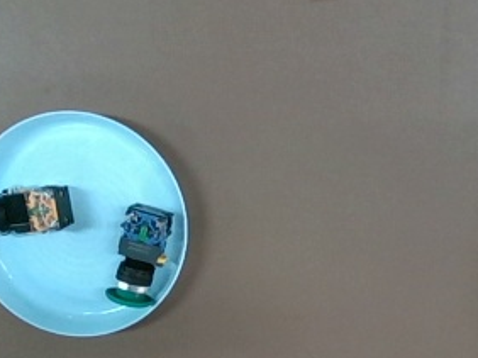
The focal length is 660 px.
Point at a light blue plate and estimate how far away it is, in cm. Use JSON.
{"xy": [53, 275], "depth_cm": 55.3}
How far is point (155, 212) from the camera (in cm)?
51.7
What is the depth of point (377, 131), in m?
0.518
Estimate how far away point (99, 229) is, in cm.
54.3
